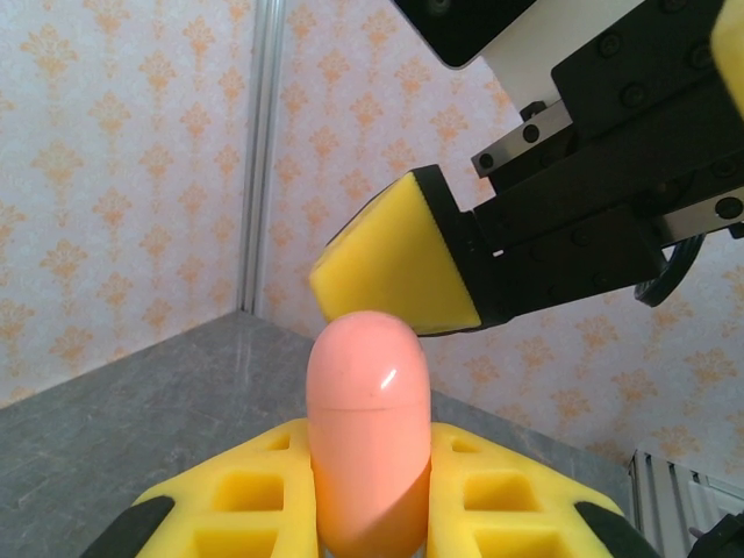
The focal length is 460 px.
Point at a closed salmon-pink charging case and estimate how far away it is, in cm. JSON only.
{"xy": [366, 431], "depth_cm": 6.9}
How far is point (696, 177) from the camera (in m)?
0.12
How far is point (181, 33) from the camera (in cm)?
64.9
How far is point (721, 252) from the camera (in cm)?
57.0
